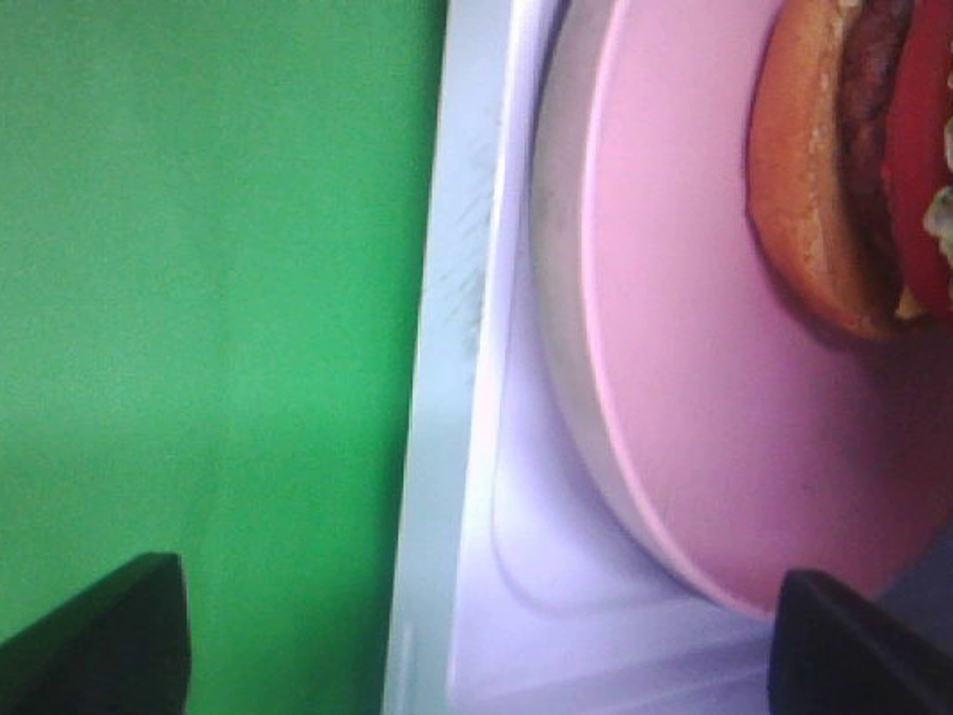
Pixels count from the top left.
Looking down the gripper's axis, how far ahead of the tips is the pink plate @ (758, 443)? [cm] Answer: 11.7 cm
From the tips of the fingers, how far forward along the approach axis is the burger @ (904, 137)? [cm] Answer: 9.7 cm
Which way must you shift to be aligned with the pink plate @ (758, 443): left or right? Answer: right
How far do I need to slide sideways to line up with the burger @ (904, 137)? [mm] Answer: 91 mm right
